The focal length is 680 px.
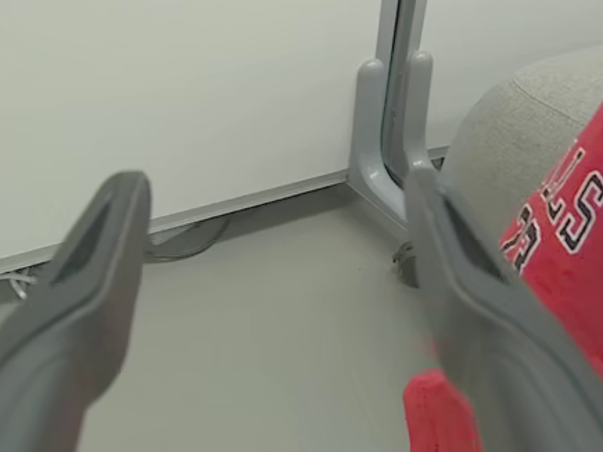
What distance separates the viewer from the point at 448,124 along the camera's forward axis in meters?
1.00

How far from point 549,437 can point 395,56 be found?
2.849ft

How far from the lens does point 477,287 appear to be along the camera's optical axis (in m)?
0.08

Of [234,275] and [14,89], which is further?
[234,275]

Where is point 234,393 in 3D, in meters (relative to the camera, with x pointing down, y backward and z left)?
(0.172, -0.732, 0.069)

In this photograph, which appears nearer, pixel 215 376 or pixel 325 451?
pixel 325 451

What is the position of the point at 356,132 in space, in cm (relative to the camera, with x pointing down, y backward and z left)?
(-12.9, -91.9, -7.7)

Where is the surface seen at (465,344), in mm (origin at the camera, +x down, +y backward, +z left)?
(14, -81, -19)

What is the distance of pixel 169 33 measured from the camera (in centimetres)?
70.7

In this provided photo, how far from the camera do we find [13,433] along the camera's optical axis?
0.07 m

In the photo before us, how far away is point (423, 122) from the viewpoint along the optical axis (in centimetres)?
95.5

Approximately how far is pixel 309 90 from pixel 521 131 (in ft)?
1.09

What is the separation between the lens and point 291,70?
2.658 feet

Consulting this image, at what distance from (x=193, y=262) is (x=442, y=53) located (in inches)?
17.38

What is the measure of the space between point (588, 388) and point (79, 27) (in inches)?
26.55

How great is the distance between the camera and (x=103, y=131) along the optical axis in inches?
28.91

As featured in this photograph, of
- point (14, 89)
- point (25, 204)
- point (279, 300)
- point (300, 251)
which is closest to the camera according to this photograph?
point (14, 89)

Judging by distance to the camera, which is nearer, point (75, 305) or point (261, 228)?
point (75, 305)

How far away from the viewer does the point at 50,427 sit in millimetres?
71

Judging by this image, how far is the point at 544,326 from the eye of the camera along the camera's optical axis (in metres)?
0.08

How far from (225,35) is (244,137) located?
0.459 ft

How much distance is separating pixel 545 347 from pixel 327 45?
77.9 cm

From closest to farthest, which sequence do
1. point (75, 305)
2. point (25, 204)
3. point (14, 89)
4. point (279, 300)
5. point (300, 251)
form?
point (75, 305), point (14, 89), point (25, 204), point (279, 300), point (300, 251)
